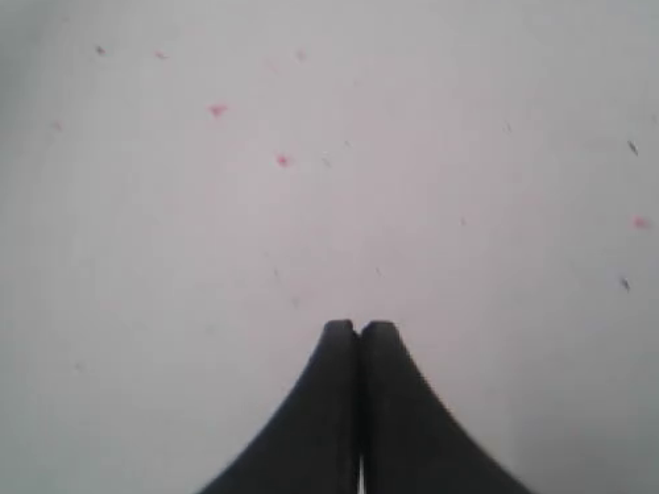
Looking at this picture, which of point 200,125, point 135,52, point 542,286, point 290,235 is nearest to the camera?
point 542,286

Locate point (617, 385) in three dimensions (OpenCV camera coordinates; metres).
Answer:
(0.100, 0.048, 0.229)

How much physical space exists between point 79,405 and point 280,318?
83mm

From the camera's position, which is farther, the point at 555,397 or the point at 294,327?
the point at 294,327

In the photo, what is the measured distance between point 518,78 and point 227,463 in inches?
9.10

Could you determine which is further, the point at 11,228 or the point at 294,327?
the point at 11,228

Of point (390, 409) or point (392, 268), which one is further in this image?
point (392, 268)

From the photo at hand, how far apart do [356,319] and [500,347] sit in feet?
0.185

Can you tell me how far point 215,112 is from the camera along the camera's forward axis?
35.6cm

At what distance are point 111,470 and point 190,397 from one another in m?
0.036

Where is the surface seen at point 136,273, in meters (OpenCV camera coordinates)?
(-0.086, 0.011, 0.296)

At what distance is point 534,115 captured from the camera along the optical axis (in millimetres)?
314

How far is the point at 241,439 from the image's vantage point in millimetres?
242

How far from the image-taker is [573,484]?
0.699ft

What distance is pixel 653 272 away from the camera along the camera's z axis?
25.2 centimetres

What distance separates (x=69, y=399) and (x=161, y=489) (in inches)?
2.24

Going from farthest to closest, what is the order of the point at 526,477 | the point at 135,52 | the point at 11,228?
the point at 135,52 > the point at 11,228 > the point at 526,477

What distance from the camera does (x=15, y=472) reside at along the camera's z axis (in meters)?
0.250

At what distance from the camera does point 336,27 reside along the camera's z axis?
385 millimetres

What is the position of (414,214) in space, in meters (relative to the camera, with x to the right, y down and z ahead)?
(0.038, -0.015, 0.290)

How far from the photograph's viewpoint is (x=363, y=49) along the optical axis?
1.207ft

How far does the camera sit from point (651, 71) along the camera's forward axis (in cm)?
31.7

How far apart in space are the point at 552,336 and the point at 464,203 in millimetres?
73
